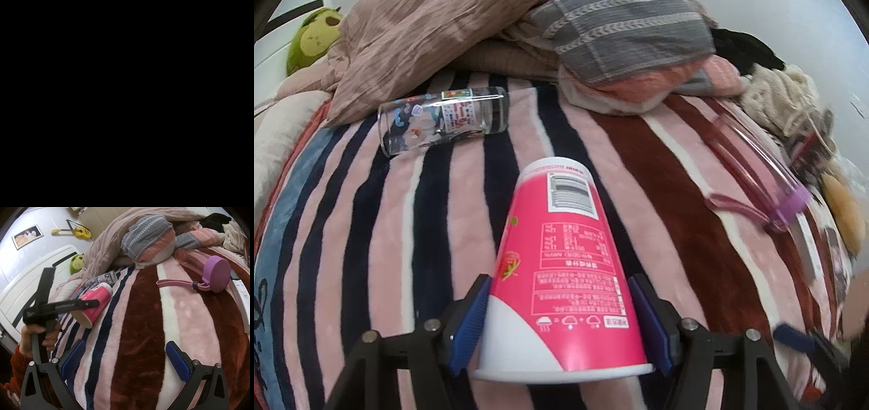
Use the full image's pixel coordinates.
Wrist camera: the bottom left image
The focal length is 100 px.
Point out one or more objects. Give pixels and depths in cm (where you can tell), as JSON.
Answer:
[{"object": "white remote", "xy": [240, 294]}, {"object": "purple lid", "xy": [216, 275]}, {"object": "cup", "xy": [98, 294], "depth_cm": 24.8}, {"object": "green plush toy", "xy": [76, 264], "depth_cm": 99.8}]

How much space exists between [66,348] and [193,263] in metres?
0.424

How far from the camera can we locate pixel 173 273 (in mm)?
221

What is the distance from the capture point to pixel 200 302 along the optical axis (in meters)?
0.124

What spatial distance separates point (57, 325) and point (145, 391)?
0.672 ft

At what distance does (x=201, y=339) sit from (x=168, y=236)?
344 mm

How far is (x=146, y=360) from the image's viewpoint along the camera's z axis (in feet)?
0.388

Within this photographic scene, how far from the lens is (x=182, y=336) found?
11.0cm

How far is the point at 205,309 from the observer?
0.365ft

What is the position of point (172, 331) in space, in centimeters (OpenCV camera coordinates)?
(6.8, 2.5, 12.3)

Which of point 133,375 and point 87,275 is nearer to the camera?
point 133,375

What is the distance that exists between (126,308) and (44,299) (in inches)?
6.83

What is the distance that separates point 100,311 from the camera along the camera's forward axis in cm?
24.9

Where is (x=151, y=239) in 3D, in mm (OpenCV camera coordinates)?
(95, -264, 259)

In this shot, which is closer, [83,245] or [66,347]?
[66,347]

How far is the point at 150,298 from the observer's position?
0.195 meters

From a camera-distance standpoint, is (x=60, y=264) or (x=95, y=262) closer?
(x=95, y=262)

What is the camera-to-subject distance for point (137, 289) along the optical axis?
243 mm
